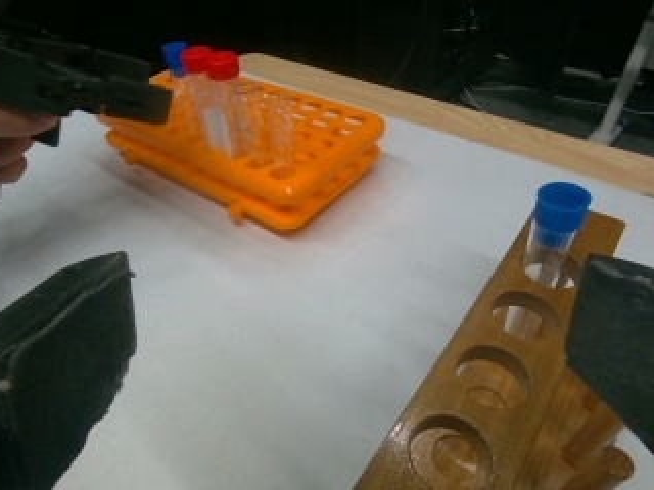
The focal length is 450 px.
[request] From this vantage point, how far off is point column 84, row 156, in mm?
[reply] 421 mm
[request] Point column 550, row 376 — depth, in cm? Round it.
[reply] 14 cm
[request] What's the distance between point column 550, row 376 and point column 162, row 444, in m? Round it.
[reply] 0.18 m
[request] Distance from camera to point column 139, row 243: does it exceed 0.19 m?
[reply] yes
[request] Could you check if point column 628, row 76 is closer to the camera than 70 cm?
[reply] no
